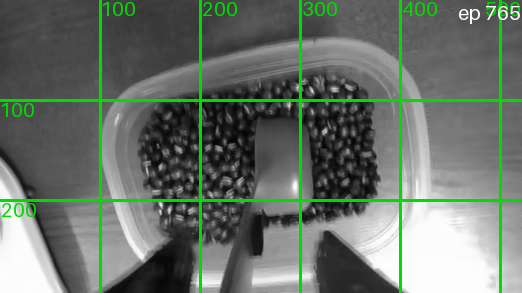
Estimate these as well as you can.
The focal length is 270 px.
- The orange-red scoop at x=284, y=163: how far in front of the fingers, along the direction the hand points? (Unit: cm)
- around 4.5 cm
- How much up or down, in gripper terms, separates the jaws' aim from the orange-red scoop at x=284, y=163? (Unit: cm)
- 0.8 cm up
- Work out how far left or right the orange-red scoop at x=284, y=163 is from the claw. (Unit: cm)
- 1.3 cm to the right
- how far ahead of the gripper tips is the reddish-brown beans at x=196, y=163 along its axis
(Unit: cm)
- around 5.9 cm
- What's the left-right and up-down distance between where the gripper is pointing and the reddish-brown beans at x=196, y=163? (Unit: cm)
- 3.5 cm to the left, 0.0 cm up
